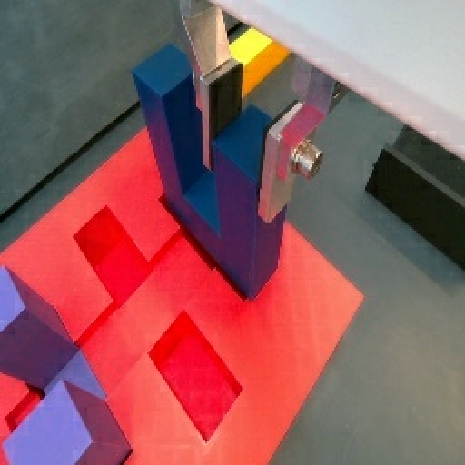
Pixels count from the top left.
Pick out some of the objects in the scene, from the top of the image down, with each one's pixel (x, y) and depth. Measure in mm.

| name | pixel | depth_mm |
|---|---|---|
| yellow block | [258, 55] | 364 |
| red board with slots | [189, 369] | 235 |

